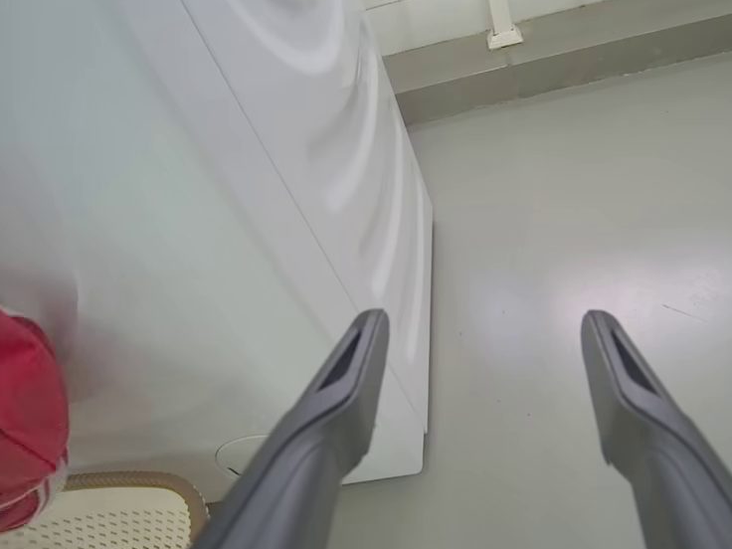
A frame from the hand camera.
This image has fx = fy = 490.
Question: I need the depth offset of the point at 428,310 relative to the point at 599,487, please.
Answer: 0.186 meters

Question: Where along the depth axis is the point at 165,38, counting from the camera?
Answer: 0.216 meters

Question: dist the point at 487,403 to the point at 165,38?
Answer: 0.405 meters

